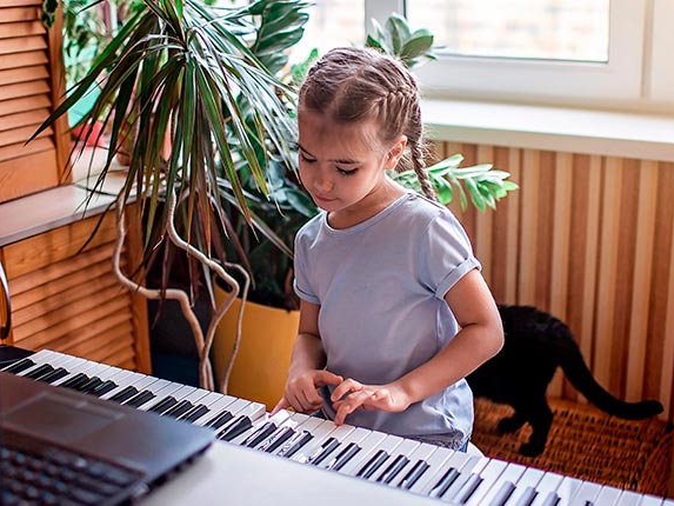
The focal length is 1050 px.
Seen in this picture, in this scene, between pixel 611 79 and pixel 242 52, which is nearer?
pixel 242 52

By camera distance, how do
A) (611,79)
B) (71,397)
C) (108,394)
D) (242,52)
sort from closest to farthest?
(71,397) → (108,394) → (242,52) → (611,79)

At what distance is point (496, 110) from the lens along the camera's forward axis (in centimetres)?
250

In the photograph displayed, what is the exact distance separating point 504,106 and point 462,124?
21cm

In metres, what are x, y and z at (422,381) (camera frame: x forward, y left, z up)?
(1.47, -0.12, -0.18)

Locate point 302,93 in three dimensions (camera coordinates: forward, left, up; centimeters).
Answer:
(156, 5, 24)

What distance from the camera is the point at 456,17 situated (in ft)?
8.66

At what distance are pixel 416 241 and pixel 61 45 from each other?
1040 millimetres

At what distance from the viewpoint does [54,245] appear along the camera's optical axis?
2134 mm

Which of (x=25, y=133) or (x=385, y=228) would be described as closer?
(x=385, y=228)

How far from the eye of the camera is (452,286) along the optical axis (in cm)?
151

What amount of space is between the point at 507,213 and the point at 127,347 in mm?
929

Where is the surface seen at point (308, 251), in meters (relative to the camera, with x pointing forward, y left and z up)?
(1.68, 0.05, 0.00)

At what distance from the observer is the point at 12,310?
2081 millimetres

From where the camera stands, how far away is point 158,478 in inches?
35.2

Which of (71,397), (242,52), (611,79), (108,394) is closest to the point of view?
(71,397)

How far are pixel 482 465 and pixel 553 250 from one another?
4.06 ft

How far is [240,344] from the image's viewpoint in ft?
7.97

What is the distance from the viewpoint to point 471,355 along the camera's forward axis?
1.48 meters

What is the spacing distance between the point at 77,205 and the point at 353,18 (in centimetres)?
101

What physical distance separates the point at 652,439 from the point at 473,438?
37 cm

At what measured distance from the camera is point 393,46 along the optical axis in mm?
2262

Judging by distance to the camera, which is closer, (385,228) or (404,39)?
(385,228)
